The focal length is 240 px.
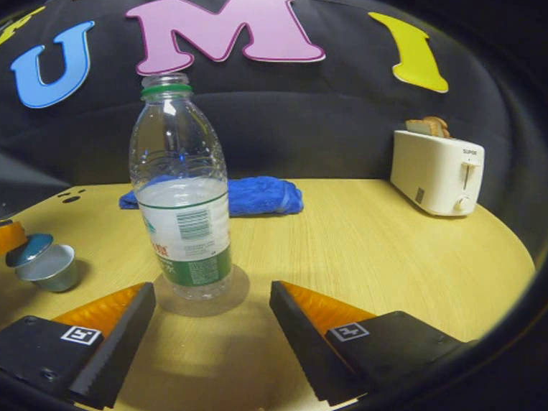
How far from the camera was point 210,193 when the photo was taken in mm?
156

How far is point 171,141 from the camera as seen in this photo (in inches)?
5.33

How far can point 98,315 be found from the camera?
7.8 centimetres

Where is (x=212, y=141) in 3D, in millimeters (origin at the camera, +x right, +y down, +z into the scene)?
(-40, -52, 156)

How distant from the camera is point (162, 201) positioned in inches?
5.64

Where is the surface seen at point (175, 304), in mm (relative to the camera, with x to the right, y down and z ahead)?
(-87, 106, 191)

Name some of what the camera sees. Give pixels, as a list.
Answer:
- teacup [52, 269]
- water bottle [182, 192]
- wooden table [394, 264]

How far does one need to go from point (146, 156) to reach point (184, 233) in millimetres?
65

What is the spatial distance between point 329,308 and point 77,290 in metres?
0.26

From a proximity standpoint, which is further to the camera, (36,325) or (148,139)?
(148,139)

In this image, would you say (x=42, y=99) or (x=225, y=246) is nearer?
(x=225, y=246)

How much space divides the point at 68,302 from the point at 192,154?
22.5cm

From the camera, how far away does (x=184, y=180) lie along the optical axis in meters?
0.14

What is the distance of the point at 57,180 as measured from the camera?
1.671 ft

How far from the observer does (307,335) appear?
0.09 meters

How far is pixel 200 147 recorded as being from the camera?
147mm

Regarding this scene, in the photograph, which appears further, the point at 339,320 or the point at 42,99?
the point at 42,99

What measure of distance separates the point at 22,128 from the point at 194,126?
2.534ft
